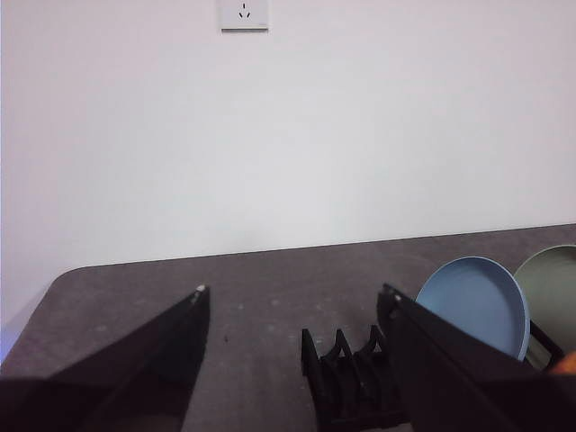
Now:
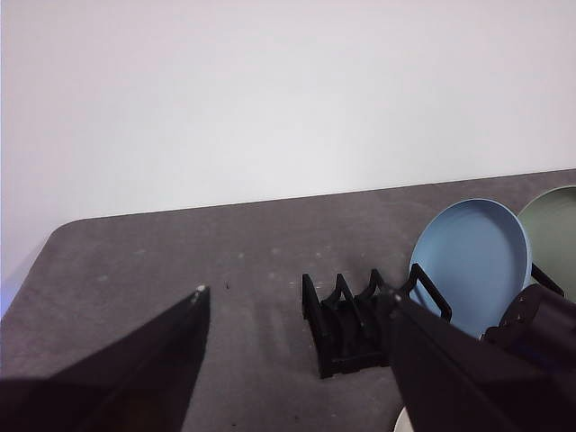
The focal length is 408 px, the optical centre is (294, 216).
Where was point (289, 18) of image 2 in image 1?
[293, 81]
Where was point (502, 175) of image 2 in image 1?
[500, 229]
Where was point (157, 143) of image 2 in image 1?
[162, 194]
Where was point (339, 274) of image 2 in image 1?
[339, 330]
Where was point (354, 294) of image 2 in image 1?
[353, 351]
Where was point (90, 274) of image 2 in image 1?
[89, 324]
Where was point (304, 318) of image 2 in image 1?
[303, 375]
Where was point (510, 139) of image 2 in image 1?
[507, 195]
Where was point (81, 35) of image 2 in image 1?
[96, 93]
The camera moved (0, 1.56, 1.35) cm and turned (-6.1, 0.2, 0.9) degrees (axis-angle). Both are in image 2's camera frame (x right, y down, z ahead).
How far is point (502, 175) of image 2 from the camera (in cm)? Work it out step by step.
Same point in image 1: (500, 229)
Lens distortion: small
Corrected for the turn = (500, 229) rotated by (6.1, -0.2, -0.9) degrees = (499, 182)
Shift in y = 182 − 175 = 7 px, too small to triangulate
Estimated depth ≈ 102.2 cm
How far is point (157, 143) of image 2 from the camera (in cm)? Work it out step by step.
Same point in image 1: (162, 194)
Lens distortion: small
Corrected for the turn = (162, 194) rotated by (6.1, -0.2, -0.9) degrees = (158, 152)
Shift in y = 152 − 143 = 9 px, too small to triangulate
Estimated depth ≈ 82.1 cm
